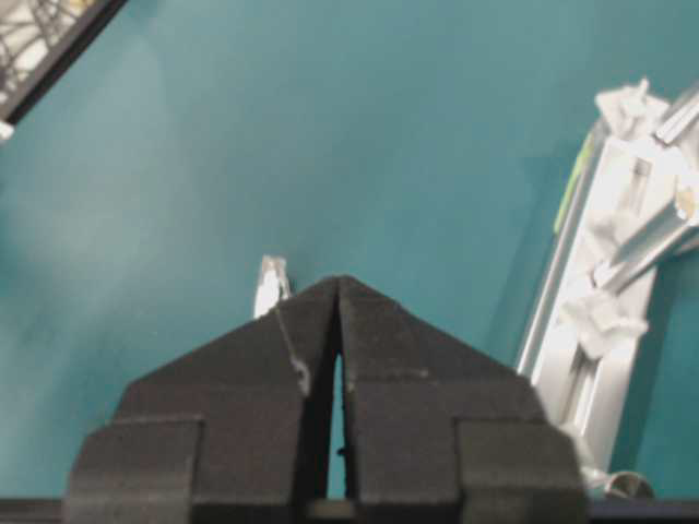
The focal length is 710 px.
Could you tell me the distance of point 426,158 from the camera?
0.290 metres

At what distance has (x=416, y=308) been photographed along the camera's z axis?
261 mm

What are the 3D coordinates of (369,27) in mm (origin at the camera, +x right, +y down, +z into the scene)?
(11, -109, 317)

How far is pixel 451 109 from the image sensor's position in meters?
0.302

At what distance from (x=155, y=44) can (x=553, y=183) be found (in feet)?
0.580

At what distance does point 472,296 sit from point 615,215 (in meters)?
0.058

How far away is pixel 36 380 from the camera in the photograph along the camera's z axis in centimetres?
23.5

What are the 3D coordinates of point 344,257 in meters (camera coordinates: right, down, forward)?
(0.000, -0.006, 0.267)

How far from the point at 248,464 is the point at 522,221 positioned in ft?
0.752

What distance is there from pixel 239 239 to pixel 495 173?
0.108 meters

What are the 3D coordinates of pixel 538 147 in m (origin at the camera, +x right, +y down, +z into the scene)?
(0.081, -0.052, 0.298)

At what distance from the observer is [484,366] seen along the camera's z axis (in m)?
0.091

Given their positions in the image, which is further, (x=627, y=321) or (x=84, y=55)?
(x=84, y=55)

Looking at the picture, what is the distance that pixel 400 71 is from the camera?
30.8 centimetres

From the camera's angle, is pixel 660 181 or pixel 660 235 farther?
pixel 660 181

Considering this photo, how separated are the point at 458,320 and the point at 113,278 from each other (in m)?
0.125

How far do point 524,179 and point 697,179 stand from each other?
64 millimetres

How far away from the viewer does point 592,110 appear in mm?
308

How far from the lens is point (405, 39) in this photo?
31.6cm

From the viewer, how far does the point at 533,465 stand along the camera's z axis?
71mm

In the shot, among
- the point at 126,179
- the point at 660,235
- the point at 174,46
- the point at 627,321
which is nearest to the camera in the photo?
the point at 660,235

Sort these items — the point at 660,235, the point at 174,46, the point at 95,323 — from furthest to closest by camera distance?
the point at 174,46
the point at 95,323
the point at 660,235
